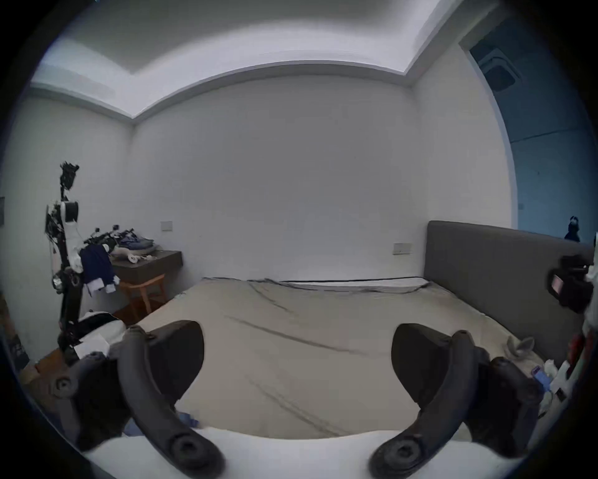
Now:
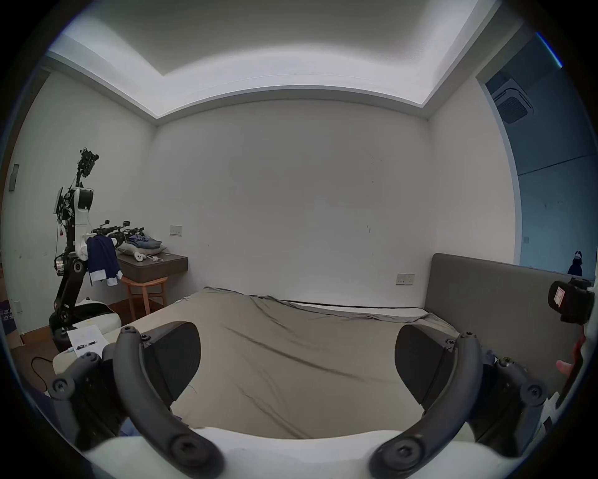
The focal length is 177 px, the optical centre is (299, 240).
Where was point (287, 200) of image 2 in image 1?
[274, 179]
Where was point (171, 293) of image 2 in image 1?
[170, 290]
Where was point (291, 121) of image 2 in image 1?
[270, 99]
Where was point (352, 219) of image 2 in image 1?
[342, 192]
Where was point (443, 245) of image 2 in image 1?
[436, 212]
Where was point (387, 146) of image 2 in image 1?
[372, 115]
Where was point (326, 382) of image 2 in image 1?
[332, 361]
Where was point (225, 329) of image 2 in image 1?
[226, 317]
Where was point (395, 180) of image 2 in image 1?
[383, 149]
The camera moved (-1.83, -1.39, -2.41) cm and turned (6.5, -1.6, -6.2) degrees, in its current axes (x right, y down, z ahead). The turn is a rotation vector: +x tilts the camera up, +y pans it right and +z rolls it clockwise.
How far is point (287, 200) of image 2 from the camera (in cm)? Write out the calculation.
Match in image 1: (274, 179)
Lens distortion: small
Corrected for the turn = (274, 179) rotated by (-6.5, 1.6, 6.2) degrees = (285, 199)
Parallax in x = 285 - 287 = -2 px, too small to triangulate
Depth by eye ~ 140.2 cm
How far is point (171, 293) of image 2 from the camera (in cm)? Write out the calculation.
Match in image 1: (170, 290)
Lens distortion: too large to triangulate
Depth by eye ~ 156.0 cm
